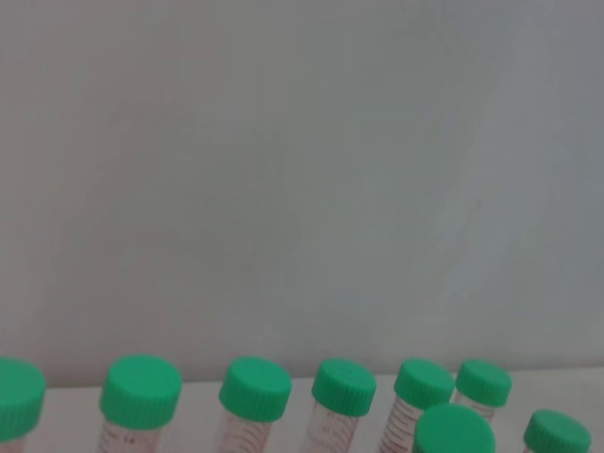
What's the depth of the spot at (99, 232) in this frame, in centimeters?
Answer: Around 38.4 centimeters.
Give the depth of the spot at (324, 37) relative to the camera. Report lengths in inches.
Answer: 15.2 inches or so.
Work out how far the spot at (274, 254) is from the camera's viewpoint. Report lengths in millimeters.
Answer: 441 millimeters from the camera.
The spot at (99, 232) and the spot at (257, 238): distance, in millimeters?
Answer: Somewhere around 111 millimeters.
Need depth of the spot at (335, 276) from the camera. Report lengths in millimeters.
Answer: The spot at (335, 276) sits about 472 millimeters away.
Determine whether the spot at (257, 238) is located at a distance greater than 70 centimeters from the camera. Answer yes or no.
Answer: no
